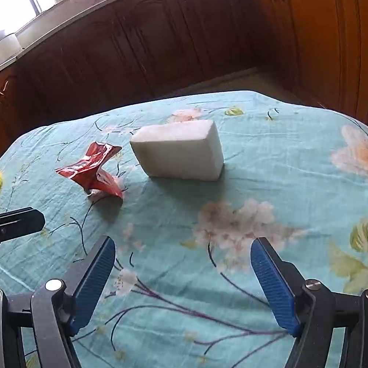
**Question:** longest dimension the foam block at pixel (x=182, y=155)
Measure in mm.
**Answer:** Roughly 77 millimeters.

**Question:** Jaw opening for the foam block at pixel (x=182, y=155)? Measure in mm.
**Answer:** Roughly 50 millimeters.

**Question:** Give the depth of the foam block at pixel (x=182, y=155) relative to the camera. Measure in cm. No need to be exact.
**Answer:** Roughly 19 centimeters.

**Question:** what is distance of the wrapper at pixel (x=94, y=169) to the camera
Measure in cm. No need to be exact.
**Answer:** Roughly 20 centimeters.

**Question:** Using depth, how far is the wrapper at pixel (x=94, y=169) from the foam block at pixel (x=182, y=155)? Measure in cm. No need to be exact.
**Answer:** Roughly 8 centimeters.

